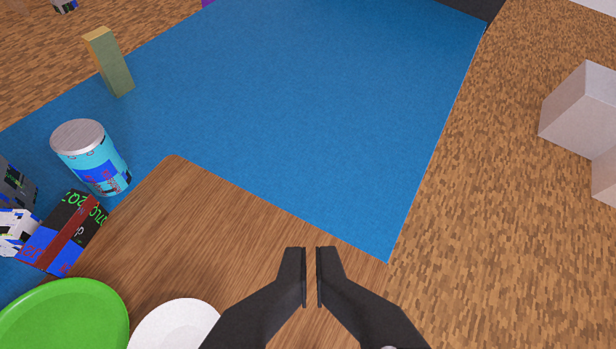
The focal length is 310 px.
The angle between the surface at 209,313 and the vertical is 34 deg.
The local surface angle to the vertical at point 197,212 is 90 deg.
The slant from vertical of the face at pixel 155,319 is 37 deg.
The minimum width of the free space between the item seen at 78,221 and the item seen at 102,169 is 21 millimetres.
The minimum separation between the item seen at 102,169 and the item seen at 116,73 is 164 millimetres.
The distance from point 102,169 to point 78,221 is 78 millimetres.
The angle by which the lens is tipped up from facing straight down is 34 deg.
